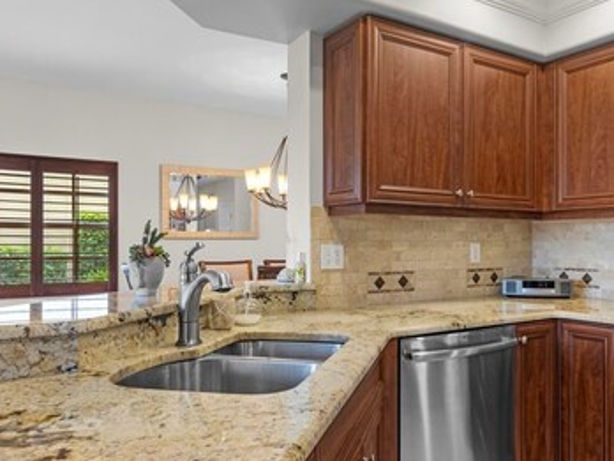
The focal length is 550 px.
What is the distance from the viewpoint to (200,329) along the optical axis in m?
1.94

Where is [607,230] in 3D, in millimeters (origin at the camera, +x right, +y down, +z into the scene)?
(1675, 0, 2927)

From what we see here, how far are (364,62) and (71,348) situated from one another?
5.55 feet

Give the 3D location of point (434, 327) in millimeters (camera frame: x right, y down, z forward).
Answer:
(504, 381, 2097)

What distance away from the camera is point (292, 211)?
2.81 metres

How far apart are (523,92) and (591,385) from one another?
1.54 meters

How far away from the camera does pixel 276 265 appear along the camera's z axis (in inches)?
224

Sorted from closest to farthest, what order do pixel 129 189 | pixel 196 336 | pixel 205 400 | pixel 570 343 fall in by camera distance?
pixel 205 400 < pixel 196 336 < pixel 570 343 < pixel 129 189

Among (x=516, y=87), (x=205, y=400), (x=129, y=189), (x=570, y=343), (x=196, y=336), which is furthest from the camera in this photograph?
(x=129, y=189)

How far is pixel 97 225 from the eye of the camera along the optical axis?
5519 millimetres

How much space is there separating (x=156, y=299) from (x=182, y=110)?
4326mm

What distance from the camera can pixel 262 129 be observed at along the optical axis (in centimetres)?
637

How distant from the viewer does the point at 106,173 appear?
18.2 feet

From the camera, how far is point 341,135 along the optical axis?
2.58m

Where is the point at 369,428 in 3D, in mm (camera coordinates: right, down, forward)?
(196, 613, 1656)

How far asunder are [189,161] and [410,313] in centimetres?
403

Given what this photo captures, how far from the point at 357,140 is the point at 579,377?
1451mm

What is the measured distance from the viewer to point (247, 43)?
4.07m

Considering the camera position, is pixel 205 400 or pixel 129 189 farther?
pixel 129 189

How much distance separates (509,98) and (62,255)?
4.28m

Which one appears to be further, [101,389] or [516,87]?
[516,87]

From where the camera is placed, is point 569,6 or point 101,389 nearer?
point 101,389

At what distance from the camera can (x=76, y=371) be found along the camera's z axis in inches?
56.1
